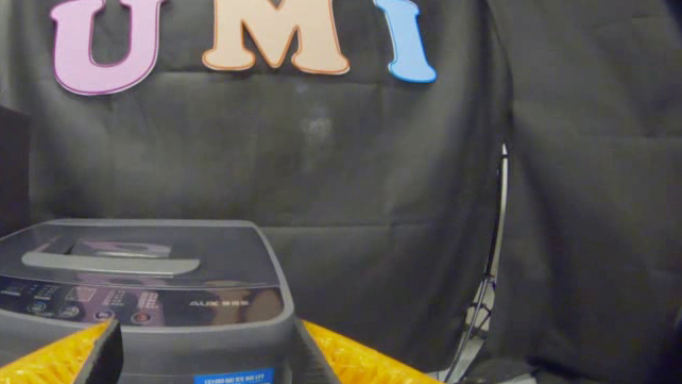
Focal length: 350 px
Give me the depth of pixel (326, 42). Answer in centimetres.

Around 71.3 centimetres.

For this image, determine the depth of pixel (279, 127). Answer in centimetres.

Its depth is about 68.6 centimetres.

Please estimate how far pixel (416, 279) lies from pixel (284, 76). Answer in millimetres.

My estimate is 629 millimetres.

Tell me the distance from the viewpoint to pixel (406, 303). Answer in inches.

Its depth is about 33.6 inches.

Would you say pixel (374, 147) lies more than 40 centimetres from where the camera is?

Yep.

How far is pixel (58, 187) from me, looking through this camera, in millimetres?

530 millimetres, roughly.

